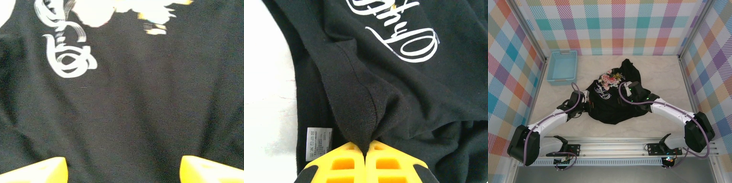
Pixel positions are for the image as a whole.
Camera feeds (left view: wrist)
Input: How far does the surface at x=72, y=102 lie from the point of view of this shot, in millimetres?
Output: ~196 millimeters
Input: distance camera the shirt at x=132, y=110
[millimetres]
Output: ~185 millimeters
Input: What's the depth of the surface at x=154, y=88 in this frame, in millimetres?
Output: ~184 millimeters
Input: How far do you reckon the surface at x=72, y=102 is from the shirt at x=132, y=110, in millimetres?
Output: ~64 millimeters
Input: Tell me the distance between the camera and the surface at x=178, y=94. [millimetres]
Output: ~178 millimeters
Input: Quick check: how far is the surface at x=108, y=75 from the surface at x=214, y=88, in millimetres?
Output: ~103 millimeters
